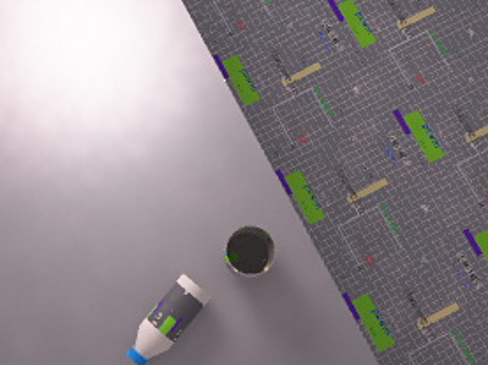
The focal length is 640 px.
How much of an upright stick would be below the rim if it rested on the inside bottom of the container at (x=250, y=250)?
86 mm

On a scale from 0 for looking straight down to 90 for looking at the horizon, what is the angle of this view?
11°

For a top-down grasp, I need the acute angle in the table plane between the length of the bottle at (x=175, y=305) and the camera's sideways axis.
51°

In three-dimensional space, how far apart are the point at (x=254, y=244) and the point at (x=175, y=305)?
157 mm

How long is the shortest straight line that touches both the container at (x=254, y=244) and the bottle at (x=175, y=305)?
48 mm

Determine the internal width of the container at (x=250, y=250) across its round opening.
66 mm

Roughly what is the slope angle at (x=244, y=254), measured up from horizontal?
0°

